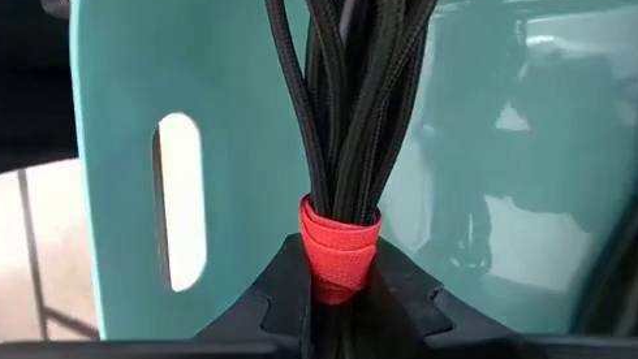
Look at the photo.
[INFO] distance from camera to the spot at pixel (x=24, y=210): 204.0 centimeters
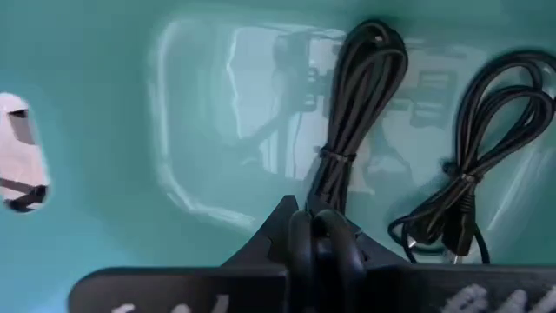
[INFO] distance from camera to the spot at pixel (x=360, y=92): 14.6 centimeters
